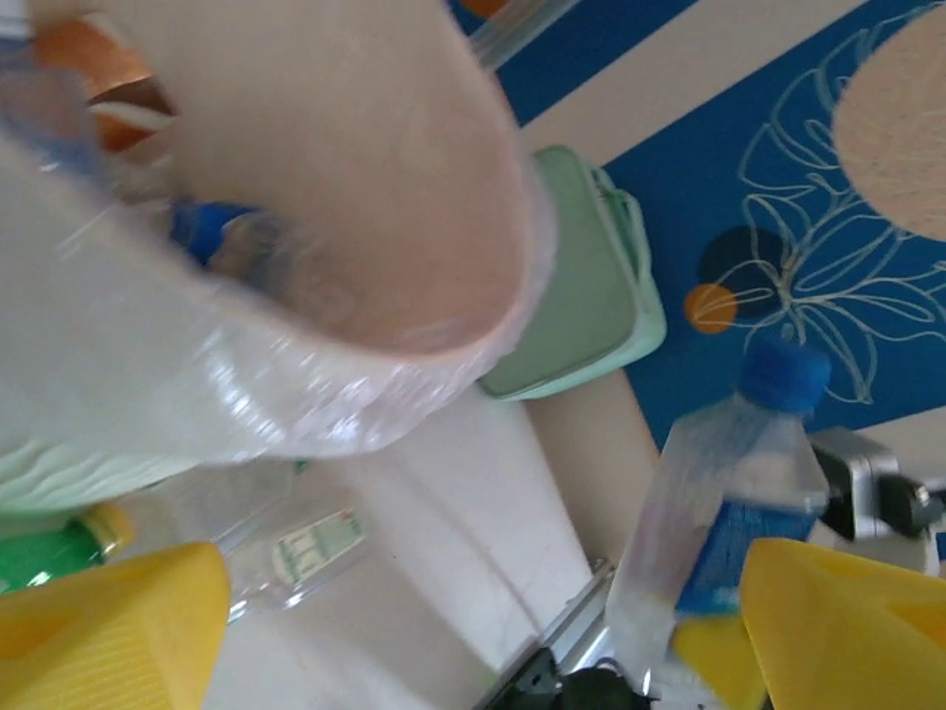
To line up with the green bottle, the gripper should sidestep left.
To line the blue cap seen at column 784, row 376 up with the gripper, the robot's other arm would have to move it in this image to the left.
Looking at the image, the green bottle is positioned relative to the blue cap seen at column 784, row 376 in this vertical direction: down.
